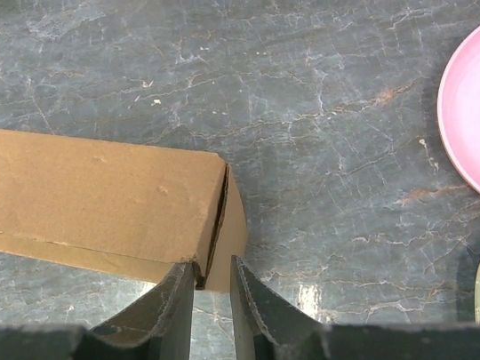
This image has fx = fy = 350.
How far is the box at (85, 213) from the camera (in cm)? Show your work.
Real size ≈ 6.2 cm
Edge pixels: (80, 266), (94, 140)
Size in pixels = √((94 - 80)² + (266 - 140)²) = 127 px
Distance from the camera = focal length × real size / size in pixels = 350 × 6.2 / 127 = 17.1 cm
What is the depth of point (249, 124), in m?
0.35
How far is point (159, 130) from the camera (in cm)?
36.6
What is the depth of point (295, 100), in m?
0.35
